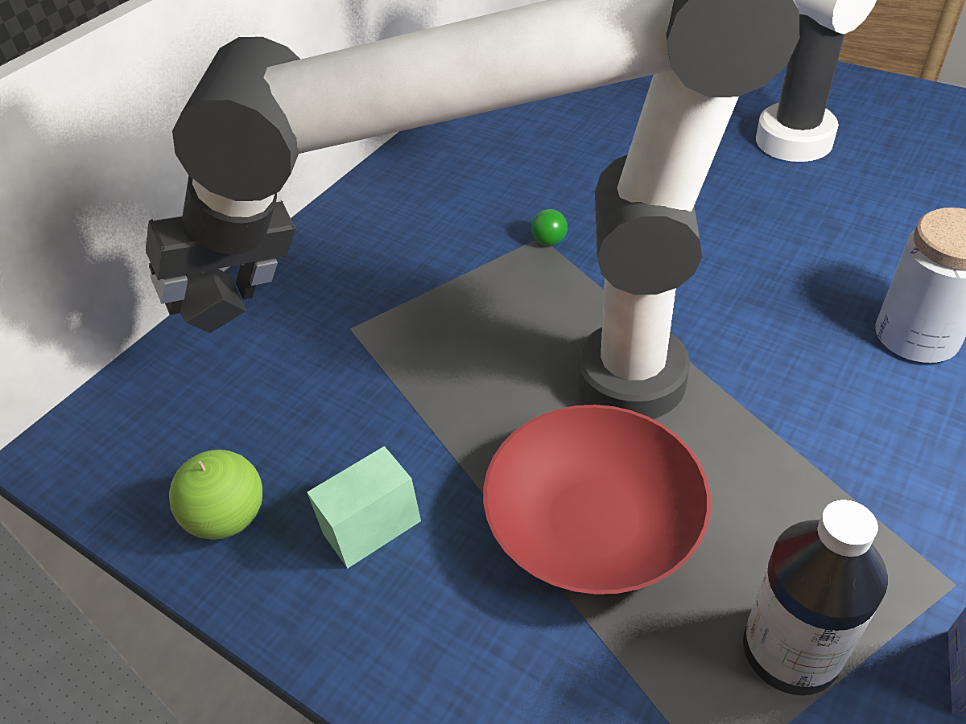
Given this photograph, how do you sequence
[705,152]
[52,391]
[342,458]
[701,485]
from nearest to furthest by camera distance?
[705,152]
[701,485]
[342,458]
[52,391]

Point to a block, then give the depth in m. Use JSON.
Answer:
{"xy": [211, 300], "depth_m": 0.721}

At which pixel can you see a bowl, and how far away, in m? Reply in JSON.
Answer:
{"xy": [596, 499], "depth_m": 0.697}

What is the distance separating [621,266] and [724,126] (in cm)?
12.4

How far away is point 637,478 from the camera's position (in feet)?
2.312

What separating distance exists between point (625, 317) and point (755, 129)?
1.665 ft

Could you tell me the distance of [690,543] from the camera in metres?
0.631

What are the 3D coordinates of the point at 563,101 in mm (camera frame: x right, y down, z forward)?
(109, -355, 1143)

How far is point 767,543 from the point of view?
2.176ft

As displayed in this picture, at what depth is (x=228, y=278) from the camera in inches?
29.83

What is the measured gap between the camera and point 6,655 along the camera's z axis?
1648 mm

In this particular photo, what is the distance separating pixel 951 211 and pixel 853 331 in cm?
14.1

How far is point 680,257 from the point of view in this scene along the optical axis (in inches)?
24.53

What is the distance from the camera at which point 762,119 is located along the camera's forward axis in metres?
1.019

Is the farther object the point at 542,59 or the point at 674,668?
the point at 674,668

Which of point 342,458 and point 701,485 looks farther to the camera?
point 342,458

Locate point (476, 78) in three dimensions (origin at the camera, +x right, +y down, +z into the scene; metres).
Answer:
(-0.004, -0.178, 0.525)

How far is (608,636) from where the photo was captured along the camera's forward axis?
62.0 cm

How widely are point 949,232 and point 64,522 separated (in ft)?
2.609
